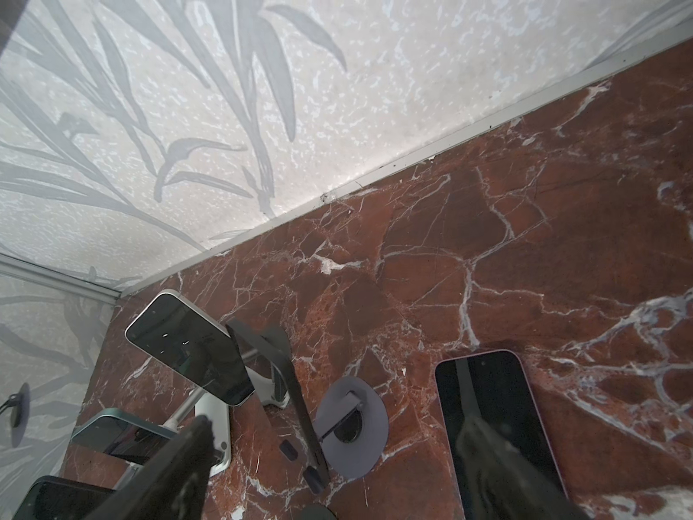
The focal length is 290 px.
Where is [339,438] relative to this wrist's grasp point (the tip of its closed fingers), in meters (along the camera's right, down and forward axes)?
(-0.004, 0.119, 0.203)

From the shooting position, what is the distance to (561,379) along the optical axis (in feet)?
0.77

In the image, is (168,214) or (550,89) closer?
(550,89)

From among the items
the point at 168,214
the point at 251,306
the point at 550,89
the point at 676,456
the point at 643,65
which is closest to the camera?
the point at 676,456

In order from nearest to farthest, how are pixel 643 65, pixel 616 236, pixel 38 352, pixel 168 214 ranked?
pixel 616 236
pixel 643 65
pixel 168 214
pixel 38 352

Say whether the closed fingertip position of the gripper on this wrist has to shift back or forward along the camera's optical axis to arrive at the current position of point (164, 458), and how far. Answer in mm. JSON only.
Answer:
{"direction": "back", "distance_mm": 23}

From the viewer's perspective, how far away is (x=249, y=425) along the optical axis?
1.212ft

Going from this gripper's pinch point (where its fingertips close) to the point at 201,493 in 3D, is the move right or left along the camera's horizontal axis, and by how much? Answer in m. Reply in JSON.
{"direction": "left", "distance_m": 0.040}

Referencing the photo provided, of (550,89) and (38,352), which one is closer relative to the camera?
(550,89)

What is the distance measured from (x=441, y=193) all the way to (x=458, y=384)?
0.20 m

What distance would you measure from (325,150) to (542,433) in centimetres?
37.8

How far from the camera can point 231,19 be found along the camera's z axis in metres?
0.29

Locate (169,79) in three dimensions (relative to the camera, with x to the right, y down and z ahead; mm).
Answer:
(-210, -197, 337)

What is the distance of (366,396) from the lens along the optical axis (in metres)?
0.30

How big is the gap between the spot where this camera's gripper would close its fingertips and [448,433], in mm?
198

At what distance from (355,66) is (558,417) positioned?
0.36 meters

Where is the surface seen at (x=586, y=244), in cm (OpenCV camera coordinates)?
(20.5, -1.2, 25.9)

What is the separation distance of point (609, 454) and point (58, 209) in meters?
0.80

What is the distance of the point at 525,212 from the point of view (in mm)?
294

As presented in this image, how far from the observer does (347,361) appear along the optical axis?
333 millimetres

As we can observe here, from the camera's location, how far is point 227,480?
0.35 m

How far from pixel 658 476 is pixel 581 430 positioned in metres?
0.04

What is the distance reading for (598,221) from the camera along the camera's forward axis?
0.856 ft

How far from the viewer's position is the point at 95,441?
29.4 centimetres

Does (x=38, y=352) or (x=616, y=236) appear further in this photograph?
(x=38, y=352)

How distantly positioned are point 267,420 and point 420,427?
195 millimetres

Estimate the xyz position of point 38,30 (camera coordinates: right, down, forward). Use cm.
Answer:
(-31.7, -22.1, 28.8)
